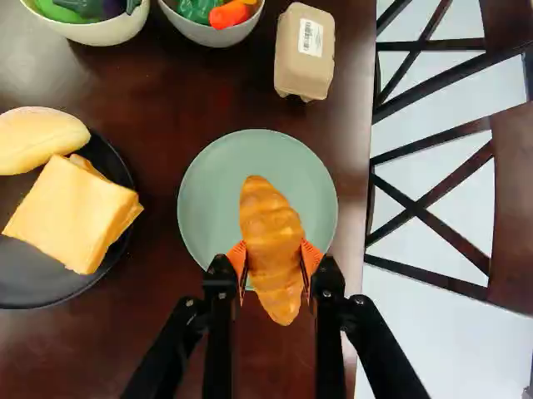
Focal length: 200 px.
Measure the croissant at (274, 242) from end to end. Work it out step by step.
Real size ≈ 13.5 cm
Opposite edges: (263, 178), (288, 323)
Apparent size = √((288 - 263)² + (323 - 178)²) = 147 px
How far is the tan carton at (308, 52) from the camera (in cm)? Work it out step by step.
Real size ≈ 9.0 cm
Opposite edges: (276, 50), (333, 54)
Apparent size = √((333 - 276)² + (54 - 50)²) = 57 px
Distance from the camera = focal length · real size / apparent size = 200 · 9.0 / 57 = 31.6 cm
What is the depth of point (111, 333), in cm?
26.5
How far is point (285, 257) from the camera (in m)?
0.17
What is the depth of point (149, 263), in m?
0.28
